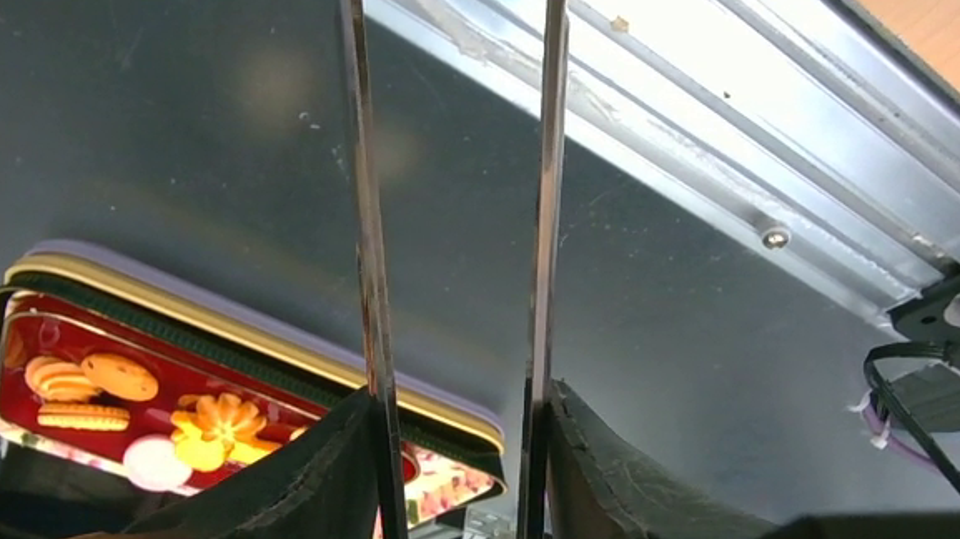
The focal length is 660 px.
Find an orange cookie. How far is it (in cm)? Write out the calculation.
Position in the image: (123, 378)
Edge pixels: (85, 359), (155, 394)
Span in pixels = √((155 − 85)² + (394 − 359)²) = 78 px
Physical span ≈ 4.2 cm
Depth = focal length × physical span ÷ span in pixels = 660 × 4.2 ÷ 78 = 35.5 cm
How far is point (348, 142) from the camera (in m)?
0.259
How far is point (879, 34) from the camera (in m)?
0.201
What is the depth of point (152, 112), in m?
0.264
